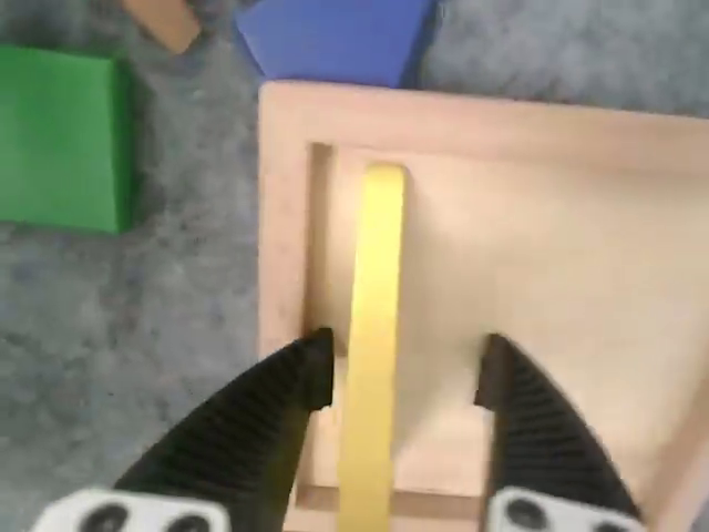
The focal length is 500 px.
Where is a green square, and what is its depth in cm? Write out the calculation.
Location: (64, 104)
Opposite edges: (67, 54), (67, 226)
Size in pixels = 226 - 54 = 172 px
Actual size ≈ 3.9 cm
Distance from the camera = focal length * actual size / size in pixels = 500 * 3.9 / 172 = 11.3 cm
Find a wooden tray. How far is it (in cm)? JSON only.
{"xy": [557, 222], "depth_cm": 12.1}
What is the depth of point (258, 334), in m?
0.142
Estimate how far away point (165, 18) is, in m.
0.106
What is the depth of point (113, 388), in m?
0.150
